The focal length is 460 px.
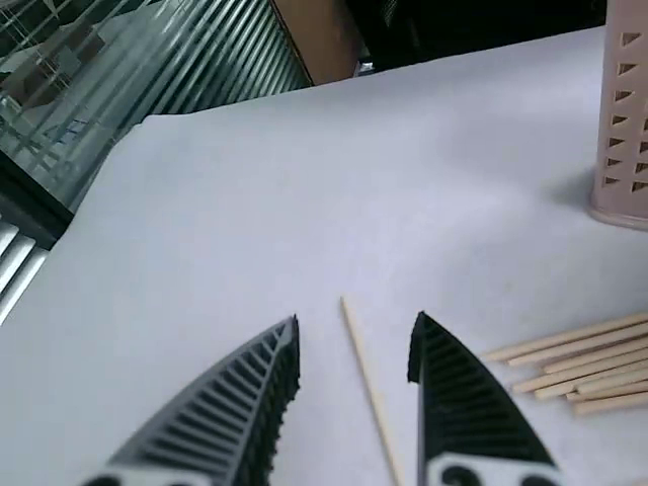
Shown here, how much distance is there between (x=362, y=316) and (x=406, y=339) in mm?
37

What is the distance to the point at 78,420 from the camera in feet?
1.174

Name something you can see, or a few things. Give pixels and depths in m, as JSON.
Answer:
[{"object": "lone chopstick", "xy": [370, 389], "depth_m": 0.284}]

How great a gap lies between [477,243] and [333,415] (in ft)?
0.506

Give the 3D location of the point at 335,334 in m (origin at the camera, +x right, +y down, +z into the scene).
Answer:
(0.008, 0.064, 0.321)

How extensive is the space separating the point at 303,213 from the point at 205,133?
0.751 feet

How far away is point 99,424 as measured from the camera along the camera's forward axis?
347 millimetres

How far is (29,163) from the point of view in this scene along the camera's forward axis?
0.577 meters

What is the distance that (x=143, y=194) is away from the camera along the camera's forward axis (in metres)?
0.530

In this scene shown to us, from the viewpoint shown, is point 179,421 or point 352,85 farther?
point 352,85

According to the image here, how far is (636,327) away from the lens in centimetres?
25.1

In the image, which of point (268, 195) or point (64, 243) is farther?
point (64, 243)

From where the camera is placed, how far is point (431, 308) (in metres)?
0.307

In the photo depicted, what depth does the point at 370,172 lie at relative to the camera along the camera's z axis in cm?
41.3

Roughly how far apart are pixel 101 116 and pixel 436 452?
0.718 meters

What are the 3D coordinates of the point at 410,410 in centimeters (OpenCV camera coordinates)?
(5.1, 9.9, 27.1)

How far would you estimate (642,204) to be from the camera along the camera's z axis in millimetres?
276

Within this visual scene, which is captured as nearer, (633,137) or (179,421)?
(179,421)
